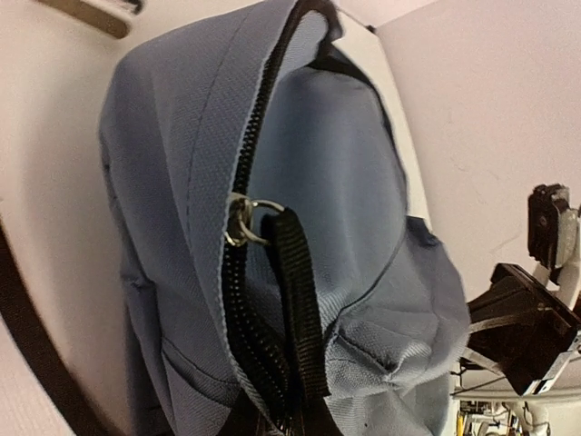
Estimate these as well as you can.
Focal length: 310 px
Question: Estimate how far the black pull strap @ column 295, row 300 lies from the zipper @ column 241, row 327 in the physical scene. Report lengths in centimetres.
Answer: 1.6 cm

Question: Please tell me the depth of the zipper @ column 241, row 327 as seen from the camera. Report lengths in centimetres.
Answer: 7.4 cm

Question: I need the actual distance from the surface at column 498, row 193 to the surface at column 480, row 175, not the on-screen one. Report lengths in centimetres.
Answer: 6.0 cm

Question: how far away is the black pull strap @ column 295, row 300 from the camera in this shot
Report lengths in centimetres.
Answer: 7.9 cm

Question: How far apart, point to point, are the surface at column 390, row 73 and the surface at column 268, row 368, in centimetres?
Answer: 79.5 cm

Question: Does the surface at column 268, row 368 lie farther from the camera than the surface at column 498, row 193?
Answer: no

